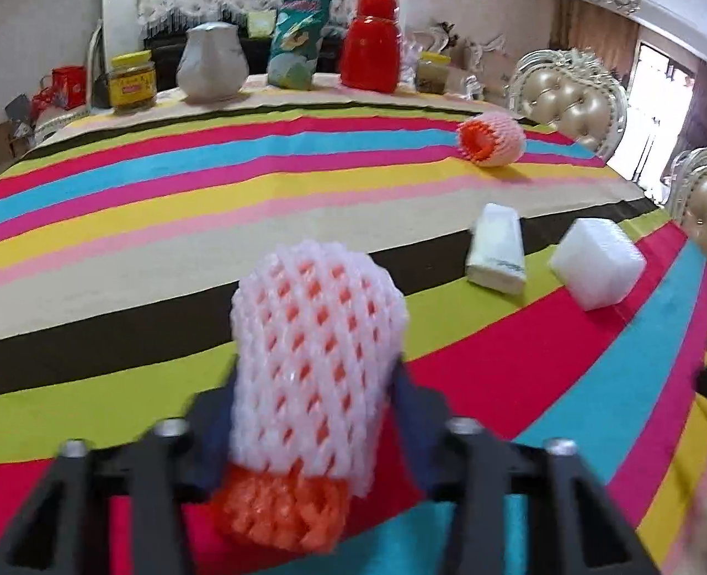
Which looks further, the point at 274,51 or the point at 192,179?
the point at 274,51

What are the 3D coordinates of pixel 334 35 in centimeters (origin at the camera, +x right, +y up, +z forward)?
(-9.1, 187.8, 202.9)

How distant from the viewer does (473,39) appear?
3.199 metres

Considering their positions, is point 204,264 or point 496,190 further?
point 496,190

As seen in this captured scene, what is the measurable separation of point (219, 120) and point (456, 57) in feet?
13.096

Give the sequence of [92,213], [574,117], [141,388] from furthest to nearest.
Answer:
[574,117] > [92,213] > [141,388]

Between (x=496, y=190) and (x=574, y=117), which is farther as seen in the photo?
(x=574, y=117)

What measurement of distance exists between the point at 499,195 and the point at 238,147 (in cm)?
30.6

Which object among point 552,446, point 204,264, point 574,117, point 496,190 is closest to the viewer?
point 552,446

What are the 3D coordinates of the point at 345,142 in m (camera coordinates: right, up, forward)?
(-0.008, 0.180, 0.397)

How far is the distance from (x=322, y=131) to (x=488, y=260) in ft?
0.973

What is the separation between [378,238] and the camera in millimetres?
256

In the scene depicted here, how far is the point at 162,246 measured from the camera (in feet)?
0.699

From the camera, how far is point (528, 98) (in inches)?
43.98

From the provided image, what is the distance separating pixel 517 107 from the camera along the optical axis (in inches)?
46.25

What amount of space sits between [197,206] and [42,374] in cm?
18.0

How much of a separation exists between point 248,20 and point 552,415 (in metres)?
2.512

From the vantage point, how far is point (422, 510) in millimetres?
121

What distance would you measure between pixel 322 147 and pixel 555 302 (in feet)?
0.971

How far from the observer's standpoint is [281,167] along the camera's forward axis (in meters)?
0.322

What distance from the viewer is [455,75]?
111.44 inches

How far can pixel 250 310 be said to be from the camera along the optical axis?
111 millimetres

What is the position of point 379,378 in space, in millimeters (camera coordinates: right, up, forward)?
(9, -30, 108)
